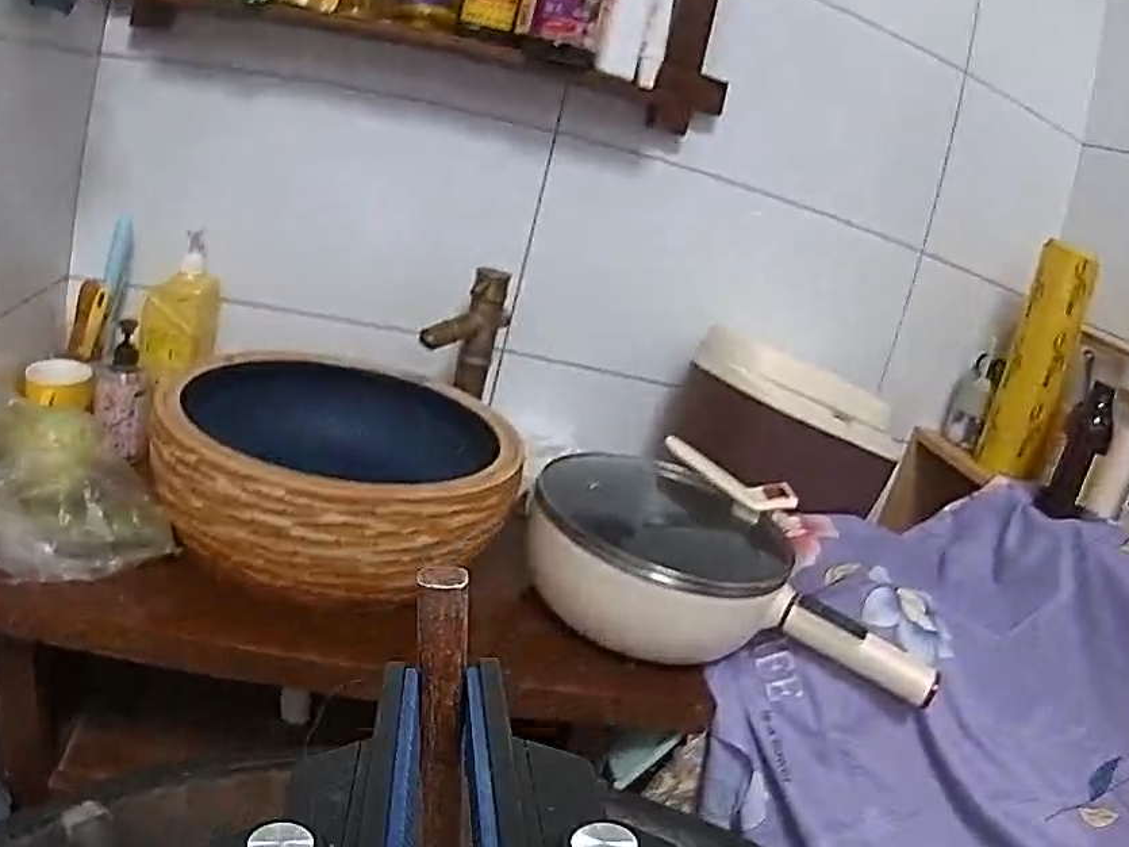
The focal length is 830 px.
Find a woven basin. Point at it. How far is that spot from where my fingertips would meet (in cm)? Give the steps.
Where the fingertips would meet: pixel (445, 685), depth ≈ 13.1 cm
Woven basin: pixel (279, 483), depth ≈ 68.4 cm
Forward = object depth - fingertip depth = 68.4 - 13.1 = 55.3 cm
Right of the fingertips ≈ -14.0 cm
Down from the fingertips ≈ -2.3 cm
Straight-line distance = sqrt(forward^2 + right^2 + down^2) = sqrt(55.3^2 + (-14.0)^2 + (-2.3)^2) = 57.1 cm
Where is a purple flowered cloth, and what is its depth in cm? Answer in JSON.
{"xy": [1112, 801], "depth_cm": 61.6}
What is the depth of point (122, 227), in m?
0.951
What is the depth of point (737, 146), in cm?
101.9
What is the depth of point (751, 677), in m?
0.798
